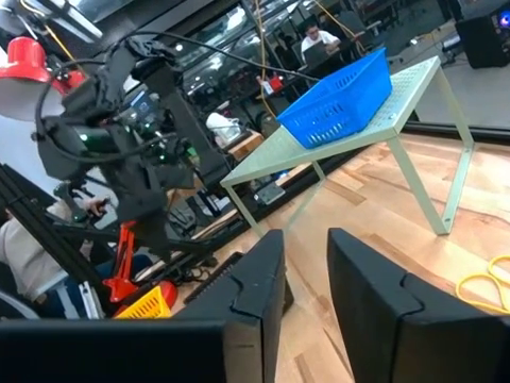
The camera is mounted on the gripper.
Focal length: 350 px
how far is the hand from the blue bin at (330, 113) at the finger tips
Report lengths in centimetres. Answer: Approximately 32.3 cm
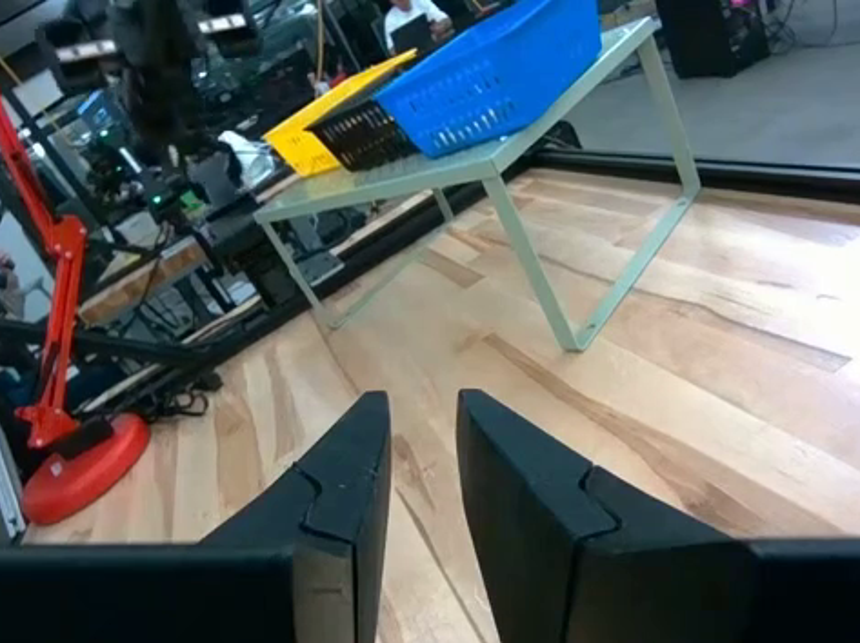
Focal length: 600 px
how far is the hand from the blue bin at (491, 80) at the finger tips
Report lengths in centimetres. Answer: Approximately 34.3 cm
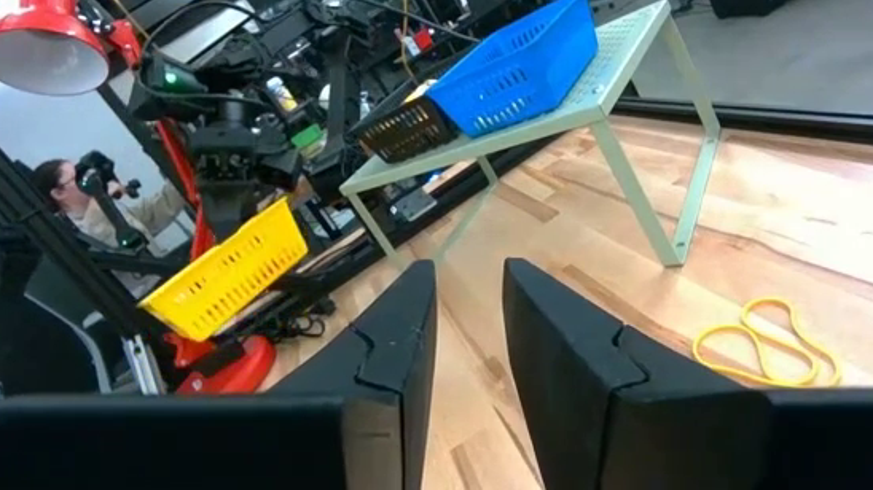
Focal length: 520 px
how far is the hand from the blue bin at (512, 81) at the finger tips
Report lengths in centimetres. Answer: Approximately 32.0 cm
